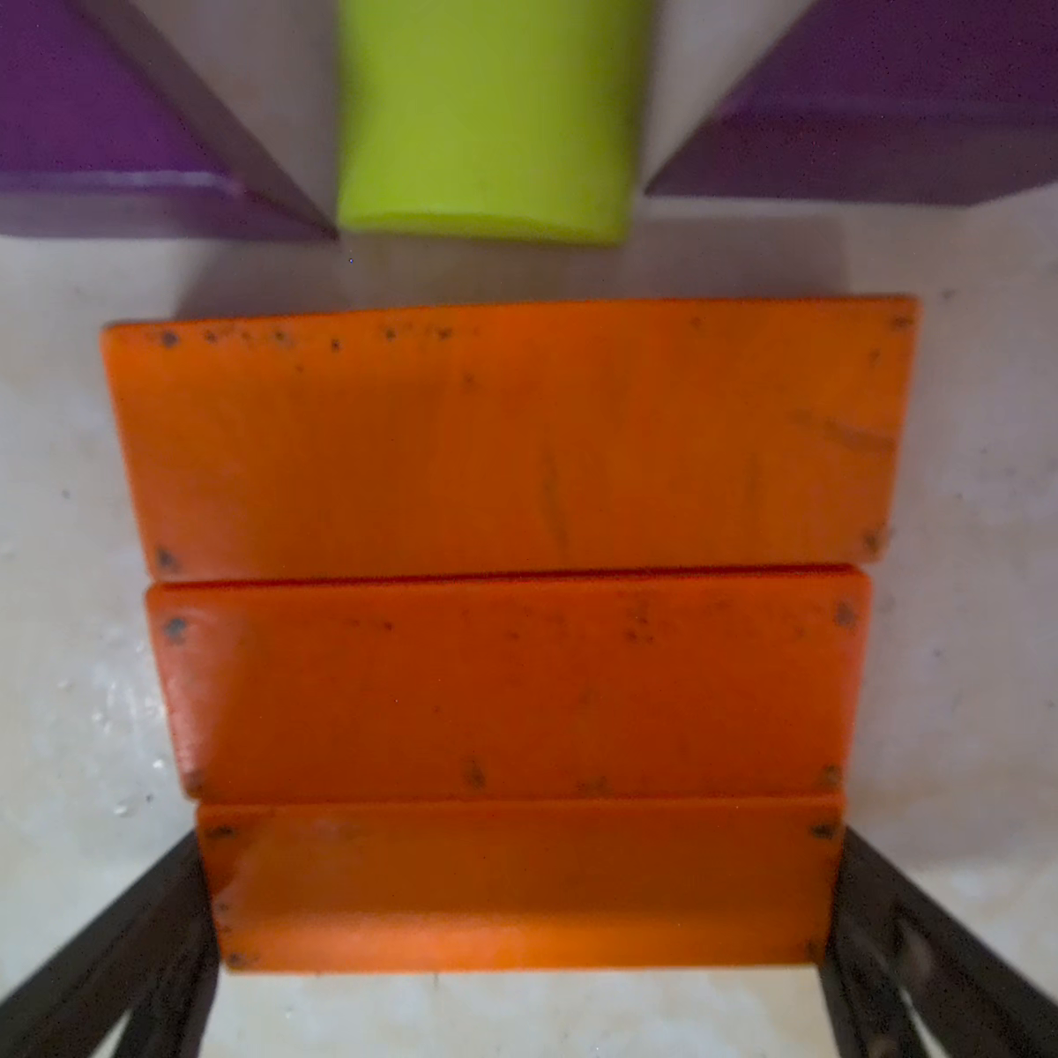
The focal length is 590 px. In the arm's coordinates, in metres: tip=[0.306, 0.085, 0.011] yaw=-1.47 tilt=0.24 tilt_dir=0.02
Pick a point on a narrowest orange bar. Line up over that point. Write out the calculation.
Narrowest orange bar: pixel (515, 883)
Going straight down, the gripper lands at: (506, 861)
Error right in the image ~ 0.002 m
Error up in the image ~ 0.006 m (measured parallel to the ground, though from here the point appears below the landing spot)
Image right, in the arm's axes = (cos(yaw), sin(yaw)) = (cos(-1.47), sin(-1.47)) = (0.101, -0.995)
Image up, in the arm's axes = (-sin(yaw), cos(yaw)) = (0.995, 0.101)
Move = error right * image right + error up * image up = 0.002 * (0.101, -0.995) + 0.006 * (0.995, 0.101) = (0.006, -0.001) m
New position = tip + move = (0.306, 0.085) + (0.006, -0.001) = (0.312, 0.084) m
Length of the move = sqrt(0.006**2 + (-0.001)**2) = 0.006 m
Already lined up (within 0.02 m)? 0.006 < 0.02, so yes
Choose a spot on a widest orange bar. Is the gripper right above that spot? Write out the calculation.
Widest orange bar: pixel (506, 440)
Going straight down, the gripper lands at: (506, 861)
Error right in the image ~ -0.001 m
Error up in the image ~ 0.063 m
Image right, in the arm's axes = (cos(yaw), sin(yaw)) = (cos(-1.47), sin(-1.47)) = (0.101, -0.995)
Image up, in the arm's axes = (-sin(yaw), cos(yaw)) = (0.995, 0.101)
Move = error right * image right + error up * image up = -0.001 * (0.101, -0.995) + 0.063 * (0.995, 0.101) = (0.063, 0.007) m
New position = tip + move = (0.306, 0.085) + (0.063, 0.007) = (0.369, 0.092) m
Length of the move = sqrt(0.063**2 + 0.007**2) = 0.063 m
Lined up (within 0.02 m)? 0.063 >= 0.02, so no
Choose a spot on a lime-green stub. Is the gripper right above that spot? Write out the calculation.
Lime-green stub: pixel (483, 119)
Going straight down, the gripper lands at: (506, 861)
Error right in the image ~ -0.003 m
Error up in the image ~ 0.094 m
Image right, in the arm's axes = (cos(yaw), sin(yaw)) = (cos(-1.47), sin(-1.47)) = (0.101, -0.995)
Image up, in the arm's axes = (-sin(yaw), cos(yaw)) = (0.995, 0.101)
Move = error right * image right + error up * image up = -0.003 * (0.101, -0.995) + 0.094 * (0.995, 0.101) = (0.093, 0.012) m
New position = tip + move = (0.306, 0.085) + (0.093, 0.012) = (0.399, 0.097) m
Length of the move = sqrt(0.093**2 + 0.012**2) = 0.094 m
Lined up (within 0.02 m)? 0.094 >= 0.02, so no
